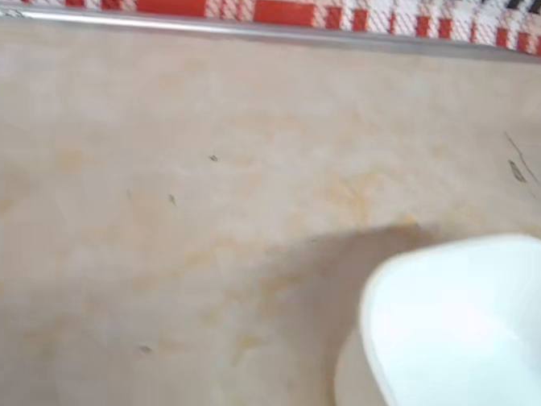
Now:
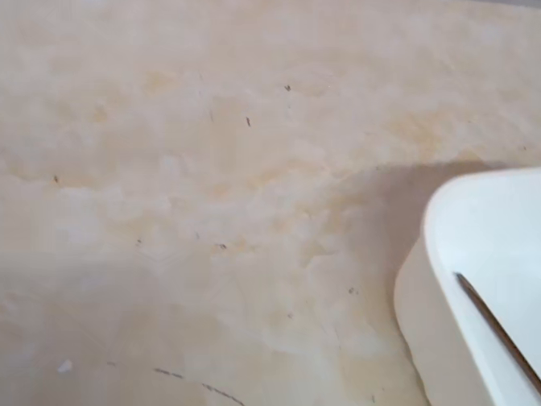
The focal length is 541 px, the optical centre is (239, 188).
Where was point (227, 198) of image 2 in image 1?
[150, 290]
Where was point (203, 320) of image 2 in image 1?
out of view
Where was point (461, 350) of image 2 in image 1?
out of view
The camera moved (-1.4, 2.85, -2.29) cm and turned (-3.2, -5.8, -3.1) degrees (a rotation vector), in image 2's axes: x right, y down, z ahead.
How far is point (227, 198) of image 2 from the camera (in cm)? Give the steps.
Match in image 1: (150, 290)
Lens distortion: small, but non-square pixels can throw off triangulation
Depth ~ 32.7 cm
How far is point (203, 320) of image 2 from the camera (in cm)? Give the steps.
Match in image 1: out of view, so can't triangulate
Depth ~ 27.8 cm
